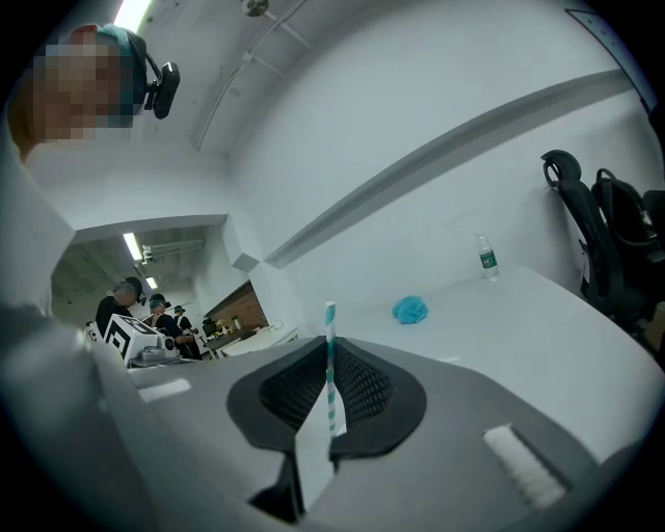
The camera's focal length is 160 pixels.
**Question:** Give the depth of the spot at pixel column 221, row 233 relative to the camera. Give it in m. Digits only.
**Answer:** 1.637

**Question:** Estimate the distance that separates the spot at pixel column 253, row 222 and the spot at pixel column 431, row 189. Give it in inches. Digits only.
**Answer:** 64.1

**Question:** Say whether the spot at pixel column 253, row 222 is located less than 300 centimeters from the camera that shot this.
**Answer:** yes

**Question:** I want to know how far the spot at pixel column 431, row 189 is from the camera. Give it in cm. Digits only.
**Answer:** 80.3

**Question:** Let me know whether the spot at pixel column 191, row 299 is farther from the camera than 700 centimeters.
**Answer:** no

